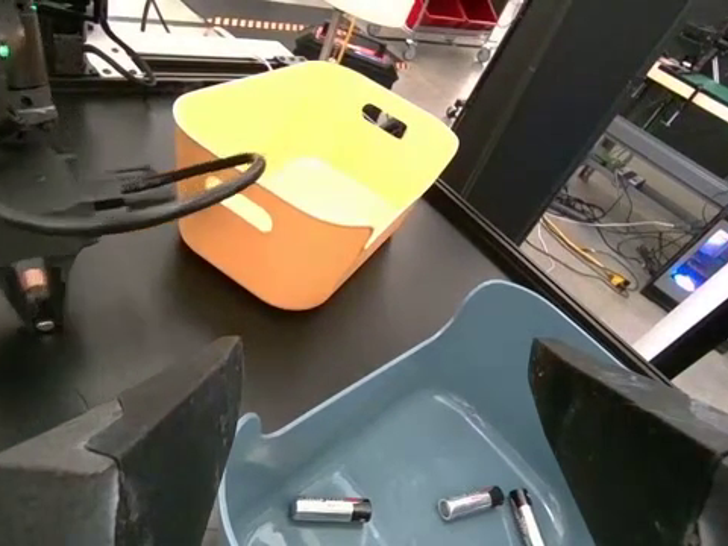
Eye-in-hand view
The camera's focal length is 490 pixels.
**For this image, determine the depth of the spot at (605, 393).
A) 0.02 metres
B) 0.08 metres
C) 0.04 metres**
B) 0.08 metres

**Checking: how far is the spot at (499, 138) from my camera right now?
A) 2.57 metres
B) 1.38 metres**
B) 1.38 metres

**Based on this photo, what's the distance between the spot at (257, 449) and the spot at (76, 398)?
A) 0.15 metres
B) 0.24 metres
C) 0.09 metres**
A) 0.15 metres

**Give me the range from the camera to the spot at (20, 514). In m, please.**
0.04 metres

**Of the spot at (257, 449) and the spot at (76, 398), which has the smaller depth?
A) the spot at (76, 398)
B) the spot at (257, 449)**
B) the spot at (257, 449)

